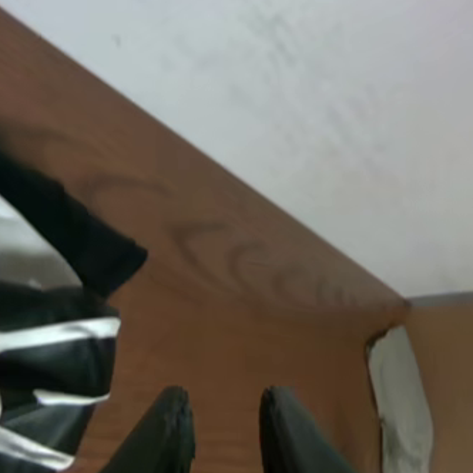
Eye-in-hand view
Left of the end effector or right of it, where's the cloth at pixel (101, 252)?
Left
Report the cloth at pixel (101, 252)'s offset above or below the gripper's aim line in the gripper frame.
Down: 3.5 cm
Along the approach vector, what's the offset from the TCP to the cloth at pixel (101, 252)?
13.9 cm
